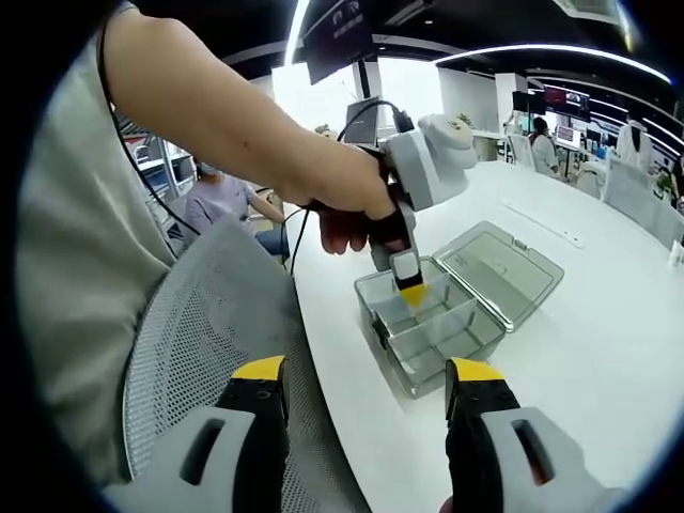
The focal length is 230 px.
Measured point to point, the surface at (447, 75) and the surface at (502, 357) are 513.4 centimeters apart.
As for the surface at (441, 192) and the surface at (321, 258), the farther away is the surface at (321, 258).
The real-world distance between the surface at (322, 106) and the surface at (321, 258) is approximately 374.7 centimeters.
The scene depth at the surface at (502, 357) is 20.7 centimeters.
